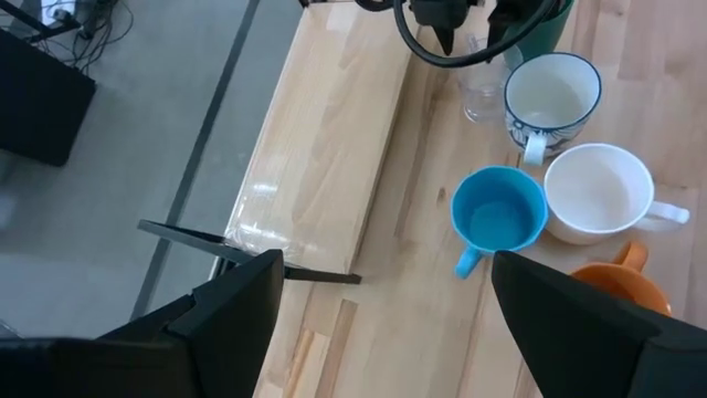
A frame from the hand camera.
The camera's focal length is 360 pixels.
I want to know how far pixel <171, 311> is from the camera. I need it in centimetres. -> In this image, the depth of pixel <171, 311> is roughly 6.7 cm.
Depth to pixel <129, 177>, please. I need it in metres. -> From where the picture was taken, pixel <129, 177> is about 1.982 m away.
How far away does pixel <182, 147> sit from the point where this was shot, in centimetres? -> From where the picture was taken, pixel <182, 147> is about 189.0 cm away.
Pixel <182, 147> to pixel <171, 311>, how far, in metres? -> The 3D distance between pixel <182, 147> and pixel <171, 311> comes to 2.051 m.
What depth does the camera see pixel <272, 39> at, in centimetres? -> Pixel <272, 39> has a depth from the camera of 186.7 cm.
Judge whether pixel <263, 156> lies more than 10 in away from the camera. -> Yes.
